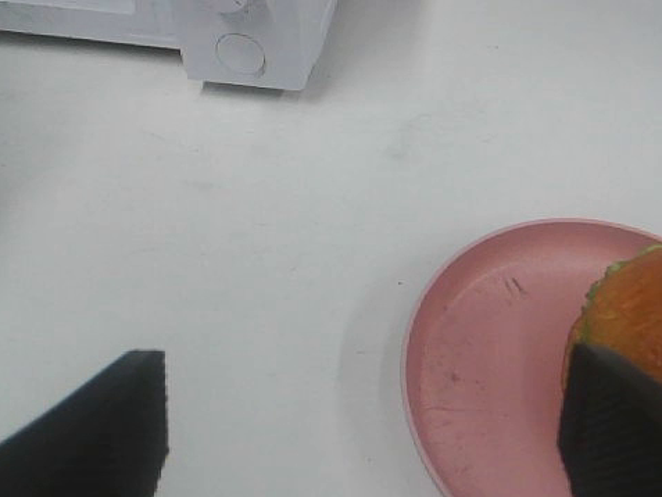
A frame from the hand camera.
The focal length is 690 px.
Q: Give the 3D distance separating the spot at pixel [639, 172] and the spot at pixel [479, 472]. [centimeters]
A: 25.5 centimeters.
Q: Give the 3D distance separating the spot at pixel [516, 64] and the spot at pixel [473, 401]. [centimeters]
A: 31.0 centimeters.
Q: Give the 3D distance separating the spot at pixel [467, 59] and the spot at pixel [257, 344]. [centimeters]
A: 30.9 centimeters.
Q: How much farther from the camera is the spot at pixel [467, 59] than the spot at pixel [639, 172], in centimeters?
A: 8.5 centimeters.
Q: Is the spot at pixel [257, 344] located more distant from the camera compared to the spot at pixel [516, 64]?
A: No.
